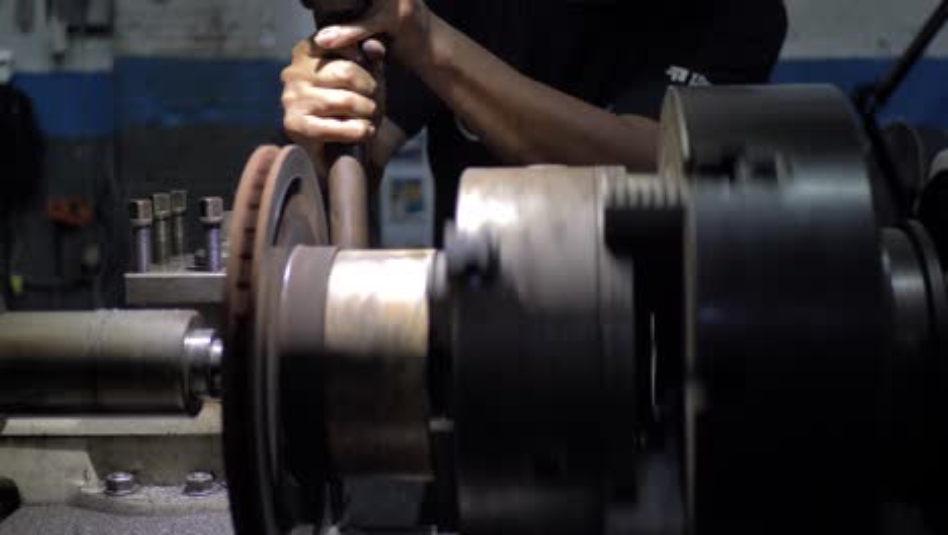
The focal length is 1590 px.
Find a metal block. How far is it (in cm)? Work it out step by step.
Location: (175, 288)
Opposite edges: (126, 290), (223, 286)
Size in the image = sqrt((223 - 126)^2 + (290 - 286)^2) = 97 px
Physical size: about 9.3 cm
Depth = focal length * physical size / size in the image = 1590 * 9.3 / 97 = 152.4 cm
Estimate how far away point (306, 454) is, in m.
0.982
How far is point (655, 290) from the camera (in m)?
0.949
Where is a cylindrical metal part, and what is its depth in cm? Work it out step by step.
Location: (363, 353)
Opposite edges: (339, 252), (389, 475)
Size in the image = sqrt((389 - 339)^2 + (475 - 252)^2) = 229 px
Physical size: about 14.0 cm
Depth = focal length * physical size / size in the image = 1590 * 14.0 / 229 = 97.2 cm
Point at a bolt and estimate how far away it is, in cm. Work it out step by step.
Location: (140, 234)
Opposite edges: (138, 199), (144, 272)
Size in the image = sqrt((144 - 138)^2 + (272 - 199)^2) = 73 px
Physical size: about 7.2 cm
Depth = focal length * physical size / size in the image = 1590 * 7.2 / 73 = 156.8 cm
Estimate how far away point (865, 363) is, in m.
0.891
